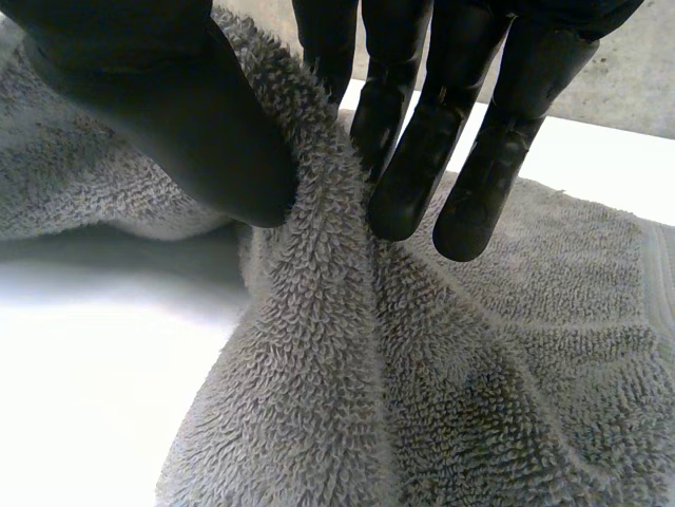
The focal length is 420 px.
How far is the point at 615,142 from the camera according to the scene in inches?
20.30

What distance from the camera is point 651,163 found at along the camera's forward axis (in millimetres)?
477

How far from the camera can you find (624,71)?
0.513m

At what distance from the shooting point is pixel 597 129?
0.543m

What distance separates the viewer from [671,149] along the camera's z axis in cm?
49.7

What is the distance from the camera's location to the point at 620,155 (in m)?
0.491

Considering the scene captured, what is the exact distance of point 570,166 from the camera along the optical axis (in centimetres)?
47.6
